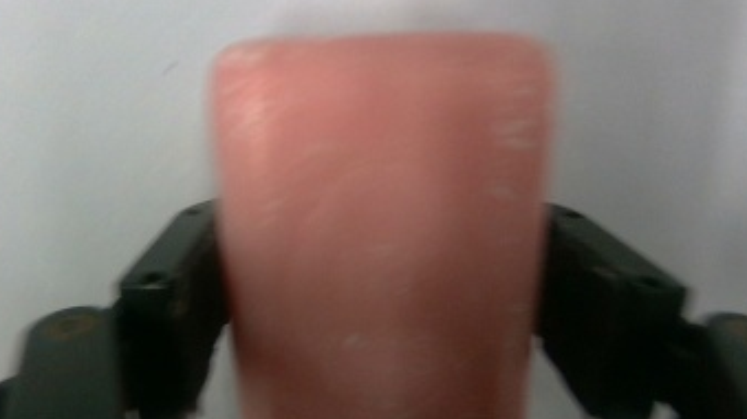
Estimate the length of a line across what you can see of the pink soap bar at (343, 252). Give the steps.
Actual size ≈ 4.5 cm
Edges: (223, 252), (540, 252)
Size in pixels = 540 − 223 = 317 px
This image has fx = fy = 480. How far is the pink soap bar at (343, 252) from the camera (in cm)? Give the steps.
Distance from the camera = focal length × actual size / size in pixels = 480 × 4.5 / 317 = 6.8 cm
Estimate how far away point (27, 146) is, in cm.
10.3
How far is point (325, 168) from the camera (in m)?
0.063
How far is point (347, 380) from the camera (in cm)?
7.1
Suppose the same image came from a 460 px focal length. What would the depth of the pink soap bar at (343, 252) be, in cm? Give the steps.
Distance from the camera = focal length × actual size / size in pixels = 460 × 4.5 / 317 = 6.5 cm
